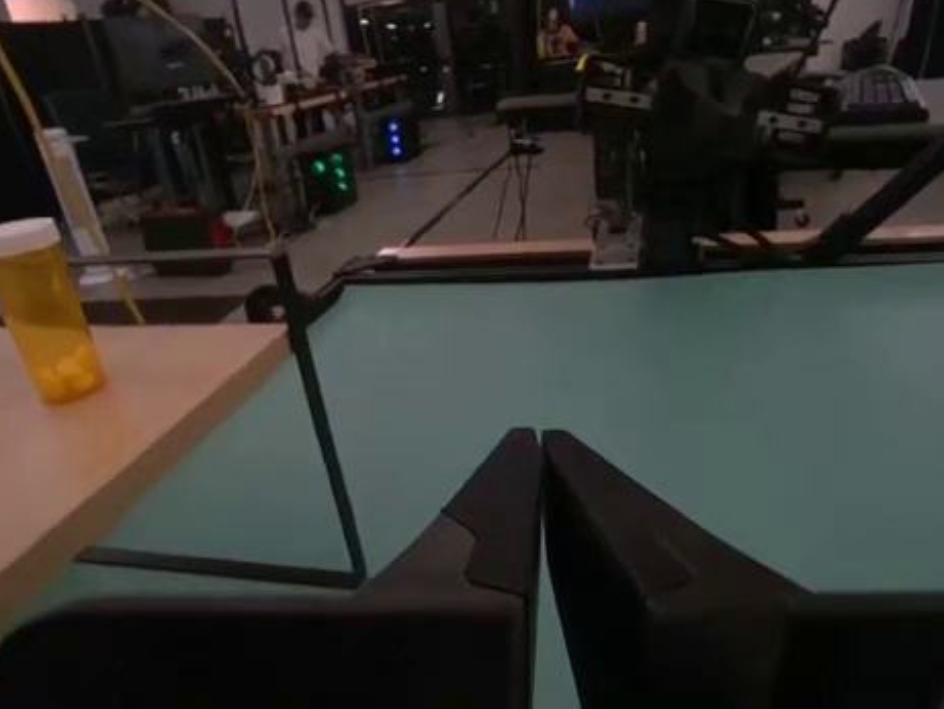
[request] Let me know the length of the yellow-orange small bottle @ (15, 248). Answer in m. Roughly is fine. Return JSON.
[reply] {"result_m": 0.06}
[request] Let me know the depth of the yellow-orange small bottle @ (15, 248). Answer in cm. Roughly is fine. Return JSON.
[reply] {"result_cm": 22}
